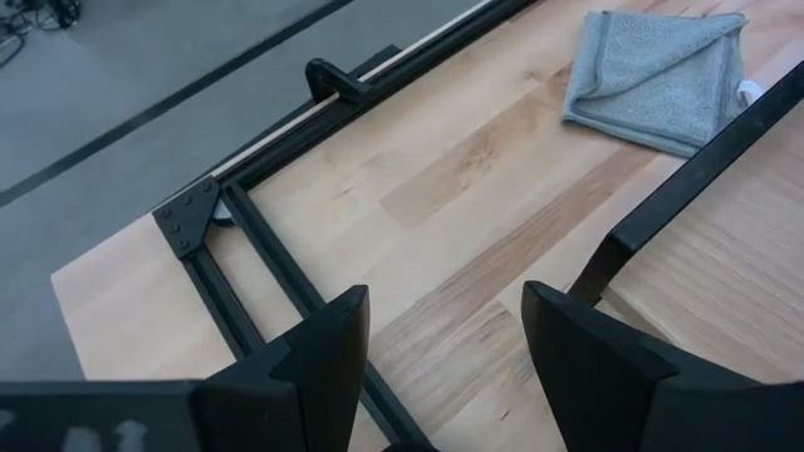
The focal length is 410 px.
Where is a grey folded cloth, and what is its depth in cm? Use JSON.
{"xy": [653, 77], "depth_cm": 38.9}
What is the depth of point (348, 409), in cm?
8.4
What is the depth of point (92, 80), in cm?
179.8
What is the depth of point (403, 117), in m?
0.412
